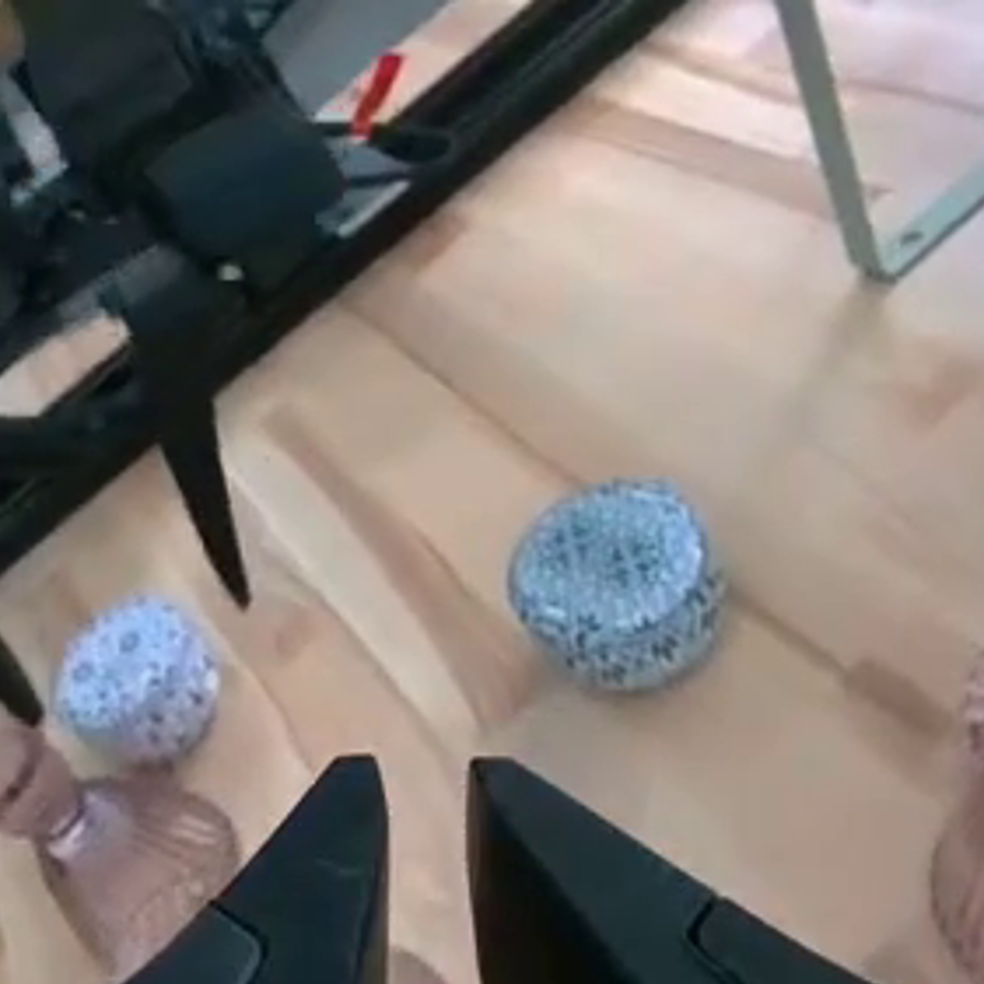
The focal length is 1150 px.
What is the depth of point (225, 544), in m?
0.281
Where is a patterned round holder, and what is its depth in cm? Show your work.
Position in the image: (614, 583)
Opposite edges: (571, 494), (666, 685)
Span in pixels = sqrt((666 - 571)^2 + (685 - 494)^2) = 213 px
Physical span: about 6.7 cm
Distance from the camera = focal length * physical span / span in pixels = 1150 * 6.7 / 213 = 36.2 cm
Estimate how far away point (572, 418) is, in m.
0.444
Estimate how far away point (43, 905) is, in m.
0.431
